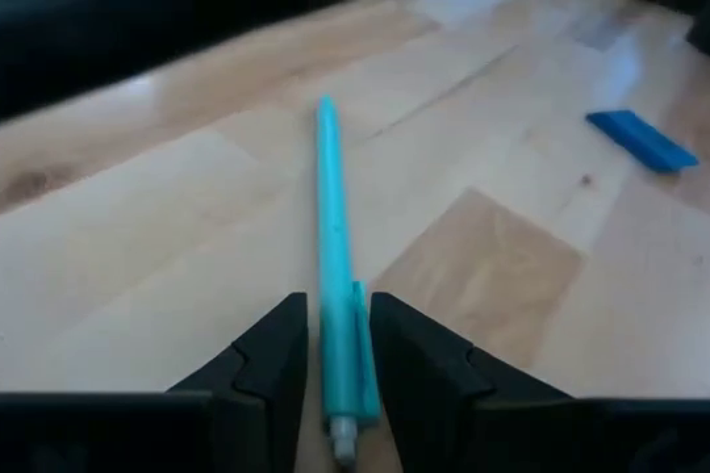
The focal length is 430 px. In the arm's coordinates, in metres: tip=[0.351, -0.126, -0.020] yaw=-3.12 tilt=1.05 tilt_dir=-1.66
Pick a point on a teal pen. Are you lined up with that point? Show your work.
Teal pen: pixel (333, 263)
Spot straight below the gripper: (340, 314)
Gap right in the picture: about -0.003 m
Gap up in the picture: about 0.011 m
Picture right, in the arm's axes = (cos(yaw), sin(yaw)) = (cos(-3.12), sin(-3.12)) = (-1.000, -0.022)
Picture up, in the arm's axes = (-sin(yaw), cos(yaw)) = (0.022, -1.000)
Move = gap right * picture right + gap up * picture up = -0.003 * (-1.000, -0.022) + 0.011 * (0.022, -1.000) = (0.003, -0.011) m
New position = tip + move = (0.351, -0.126) + (0.003, -0.011) = (0.354, -0.137) m
Length of the move = sqrt(0.003^2 + (-0.011)^2) = 0.011 m
Lined up (within 0.02 m)? 0.011 < 0.02, so yes
